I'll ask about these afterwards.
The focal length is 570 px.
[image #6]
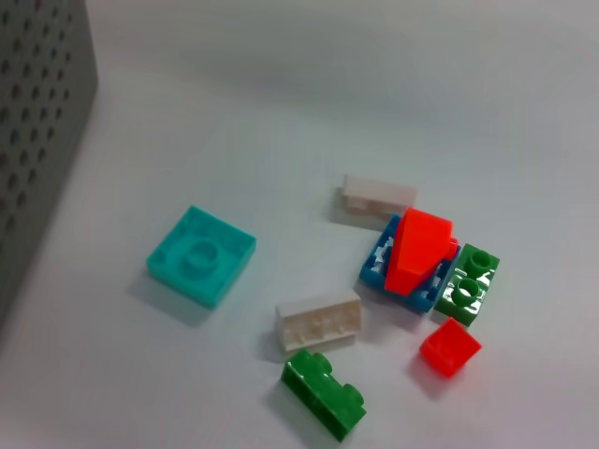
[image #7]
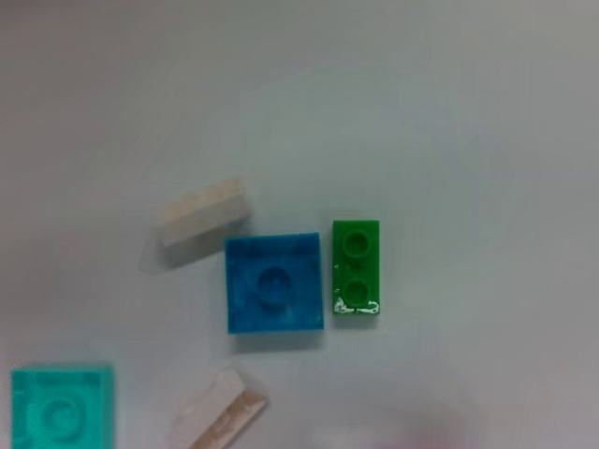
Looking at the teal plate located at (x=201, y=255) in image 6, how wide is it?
0.033 m
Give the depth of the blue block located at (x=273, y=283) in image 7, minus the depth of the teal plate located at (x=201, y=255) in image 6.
-0.036 m
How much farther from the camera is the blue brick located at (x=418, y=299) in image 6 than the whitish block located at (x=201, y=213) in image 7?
0.039 m
